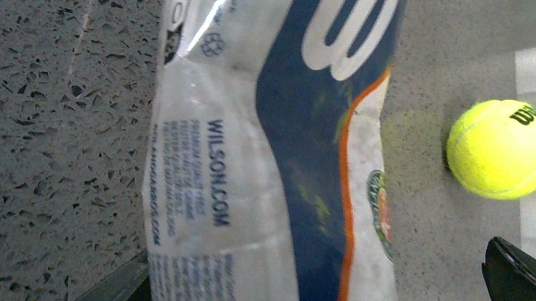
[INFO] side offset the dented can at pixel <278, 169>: Left 1.1 cm.
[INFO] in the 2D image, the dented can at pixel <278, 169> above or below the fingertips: Above.
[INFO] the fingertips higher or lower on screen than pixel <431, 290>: Higher.
